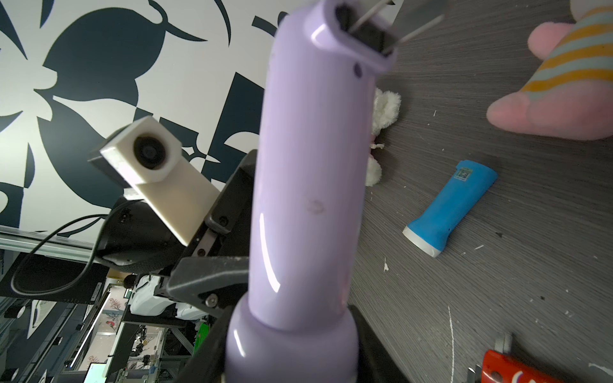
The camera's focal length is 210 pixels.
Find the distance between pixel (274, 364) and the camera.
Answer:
2.4in from the camera.
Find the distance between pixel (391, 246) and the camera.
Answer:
13.8in from the camera.
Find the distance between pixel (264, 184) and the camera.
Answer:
2.5in from the camera.
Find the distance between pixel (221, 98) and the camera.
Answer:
20.9in from the camera.
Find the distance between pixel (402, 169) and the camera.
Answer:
14.7in from the camera.
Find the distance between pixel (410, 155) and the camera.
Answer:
14.4in from the camera.
